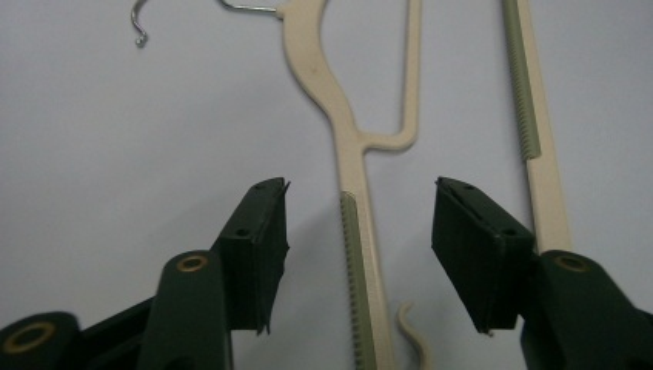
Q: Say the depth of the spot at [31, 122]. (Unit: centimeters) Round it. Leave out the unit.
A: 15
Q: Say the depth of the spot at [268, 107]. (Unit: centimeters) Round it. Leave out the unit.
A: 15
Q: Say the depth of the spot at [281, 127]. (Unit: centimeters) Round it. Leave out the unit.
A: 15
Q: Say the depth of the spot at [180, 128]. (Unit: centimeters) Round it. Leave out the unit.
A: 15
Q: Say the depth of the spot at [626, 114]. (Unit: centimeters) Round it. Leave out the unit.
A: 15
